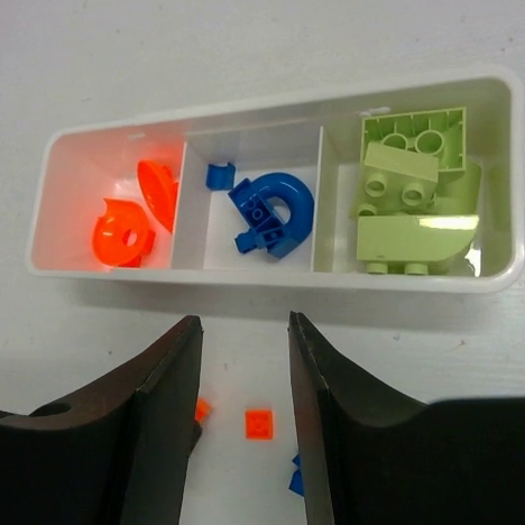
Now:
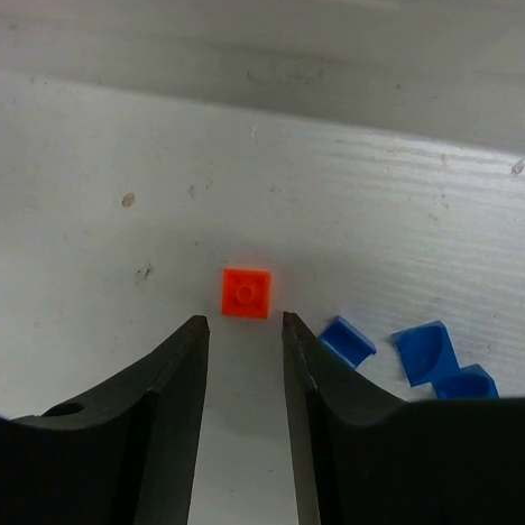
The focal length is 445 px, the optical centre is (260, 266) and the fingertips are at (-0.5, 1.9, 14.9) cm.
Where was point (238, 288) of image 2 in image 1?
[254, 422]
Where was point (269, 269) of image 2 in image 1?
[271, 408]
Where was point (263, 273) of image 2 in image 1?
[266, 411]
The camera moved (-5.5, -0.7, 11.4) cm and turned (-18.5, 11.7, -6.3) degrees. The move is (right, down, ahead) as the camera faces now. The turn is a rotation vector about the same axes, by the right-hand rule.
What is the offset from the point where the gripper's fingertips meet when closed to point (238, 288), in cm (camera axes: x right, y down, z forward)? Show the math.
Match in image 1: (254, 422)
Lens distortion: small
With the camera's turn undone = (254, 422) rotated by (18.5, -11.7, 6.3) degrees = (155, 268)
Shift in x = 155 - 238 = -83 px
Pixels from centre = 155 - 260 = -105 px
Depth = (focal length * move right - pixels from centre * move ahead) / shift = (445 * (-5.5) - (-105) * 11.4) / (-83) = (-2447.5 - (-1197)) / (-83) = -1250.5 / (-83) = 15.1 cm
Right of the camera = (x - centre x) * depth / focal length = (238 - 260) * 15.1 / 445 = -0.7 cm
Down from the camera = (y - centre y) * depth / focal length = (288 - 266) * 15.1 / 445 = 0.7 cm
From the fingertips = (right, down, depth) - fingertips = (-0.7, 0.7, 15.1) - (-0.5, 1.9, 14.9) = (-0.2, -1.2, 0.2) cm
Is that point where the fingertips would close? maybe
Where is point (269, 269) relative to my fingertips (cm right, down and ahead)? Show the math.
Match in image 1: (271, 408)
Lens distortion: small
With the camera's turn undone = (271, 408) rotated by (18.5, -11.7, 6.3) degrees = (173, 256)
Shift in x = 173 - 269 = -96 px
Pixels from centre = 173 - 260 = -87 px
Depth = (focal length * move right - pixels from centre * move ahead) / shift = (445 * (-5.5) - (-87) * 11.4) / (-96) = (-2447.5 - (-991.8)) / (-96) = -1455.7 / (-96) = 15.2 cm
Right of the camera = (x - centre x) * depth / focal length = (269 - 260) * 15.2 / 445 = 0.3 cm
Down from the camera = (y - centre y) * depth / focal length = (269 - 266) * 15.2 / 445 = 0.1 cm
From the fingertips = (right, down, depth) - fingertips = (0.3, 0.1, 15.2) - (-0.5, 1.9, 14.9) = (0.8, -1.8, 0.3) cm
Is that point where the fingertips would close? no
